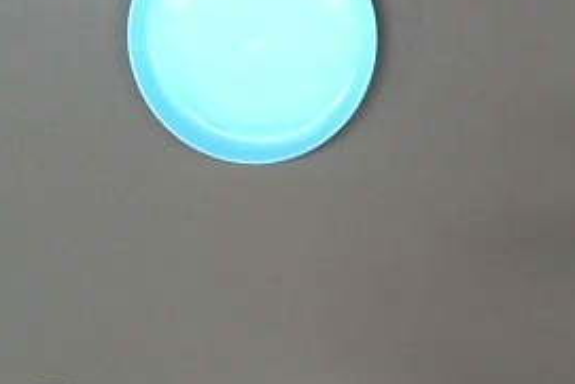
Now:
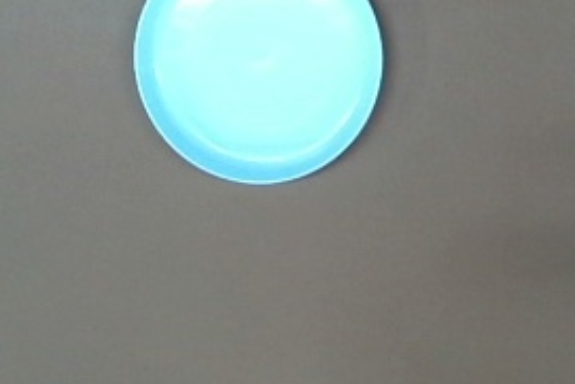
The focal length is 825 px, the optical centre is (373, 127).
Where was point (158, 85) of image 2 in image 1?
[152, 66]
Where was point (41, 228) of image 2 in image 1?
[37, 211]
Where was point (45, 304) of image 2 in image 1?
[43, 287]
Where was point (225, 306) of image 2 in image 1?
[223, 287]
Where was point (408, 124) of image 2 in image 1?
[404, 102]
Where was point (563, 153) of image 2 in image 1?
[560, 130]
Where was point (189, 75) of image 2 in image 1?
[183, 56]
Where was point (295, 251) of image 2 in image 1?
[293, 231]
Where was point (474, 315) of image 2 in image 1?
[472, 293]
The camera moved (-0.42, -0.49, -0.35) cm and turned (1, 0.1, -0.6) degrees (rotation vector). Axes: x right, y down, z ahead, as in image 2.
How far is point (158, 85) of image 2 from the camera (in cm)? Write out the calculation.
Match in image 1: (152, 66)
Lens distortion: small
Corrected for the turn = (152, 66) rotated by (-1, -0.1, 0.6) degrees = (151, 78)
Disparity in x = 151 − 158 = -7 px, too small to triangulate
Estimated depth ≈ 62.2 cm
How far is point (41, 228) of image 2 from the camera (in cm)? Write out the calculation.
Match in image 1: (37, 211)
Lens distortion: small
Corrected for the turn = (37, 211) rotated by (-1, -0.1, 0.6) degrees = (34, 222)
Disparity in x = 34 − 41 = -7 px, too small to triangulate
Estimated depth ≈ 65.2 cm
